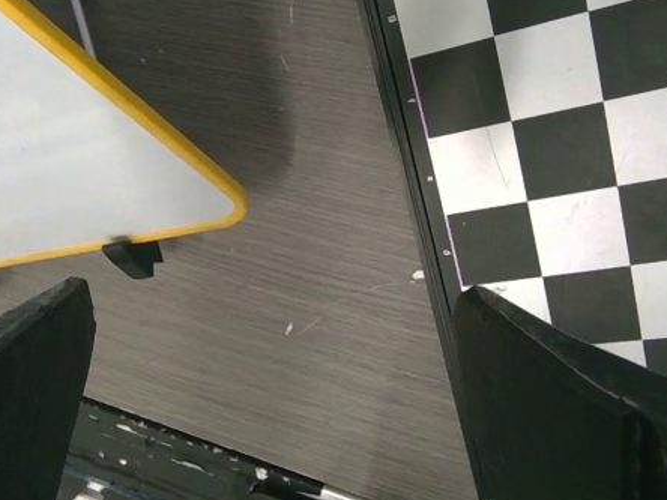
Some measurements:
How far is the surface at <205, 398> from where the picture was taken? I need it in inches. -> 15.7
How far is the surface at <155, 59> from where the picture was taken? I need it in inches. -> 12.8
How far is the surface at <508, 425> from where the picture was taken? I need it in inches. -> 4.7
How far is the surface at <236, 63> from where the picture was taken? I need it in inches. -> 12.5
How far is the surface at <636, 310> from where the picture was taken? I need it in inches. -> 11.5
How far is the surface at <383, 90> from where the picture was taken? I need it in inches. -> 11.3
